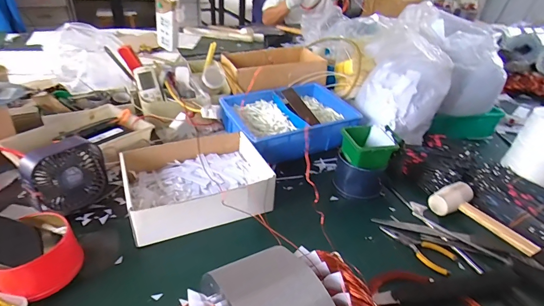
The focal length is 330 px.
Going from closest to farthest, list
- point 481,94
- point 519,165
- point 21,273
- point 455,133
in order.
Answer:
point 21,273 < point 519,165 < point 481,94 < point 455,133

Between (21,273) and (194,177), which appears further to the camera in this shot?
(194,177)

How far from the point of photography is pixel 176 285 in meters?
0.467

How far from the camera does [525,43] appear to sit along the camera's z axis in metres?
1.720

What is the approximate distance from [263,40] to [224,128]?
96.5cm

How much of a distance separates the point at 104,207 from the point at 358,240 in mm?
456

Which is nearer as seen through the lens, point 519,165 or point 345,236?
point 345,236

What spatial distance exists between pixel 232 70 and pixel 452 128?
0.616 metres

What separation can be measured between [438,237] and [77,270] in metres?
0.582

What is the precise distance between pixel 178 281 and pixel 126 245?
11.4 cm

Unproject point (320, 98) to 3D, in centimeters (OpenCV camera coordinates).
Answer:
(13.3, -15.1, 90.5)

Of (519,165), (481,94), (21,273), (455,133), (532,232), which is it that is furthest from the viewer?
(455,133)

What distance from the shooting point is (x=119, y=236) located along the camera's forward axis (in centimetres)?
53.6

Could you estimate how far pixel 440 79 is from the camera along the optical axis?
29.33 inches

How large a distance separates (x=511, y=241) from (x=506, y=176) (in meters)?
0.215

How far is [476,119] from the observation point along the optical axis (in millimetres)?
902

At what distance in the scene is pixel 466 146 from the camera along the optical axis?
821mm

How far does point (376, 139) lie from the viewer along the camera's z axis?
0.657 meters

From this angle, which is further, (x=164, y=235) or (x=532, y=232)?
(x=532, y=232)

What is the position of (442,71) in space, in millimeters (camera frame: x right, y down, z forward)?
(375, -180, 726)

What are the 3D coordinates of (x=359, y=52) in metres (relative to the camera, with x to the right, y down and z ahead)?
(0.255, -0.294, 0.959)

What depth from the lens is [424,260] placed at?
534 millimetres

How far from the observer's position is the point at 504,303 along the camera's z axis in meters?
0.484
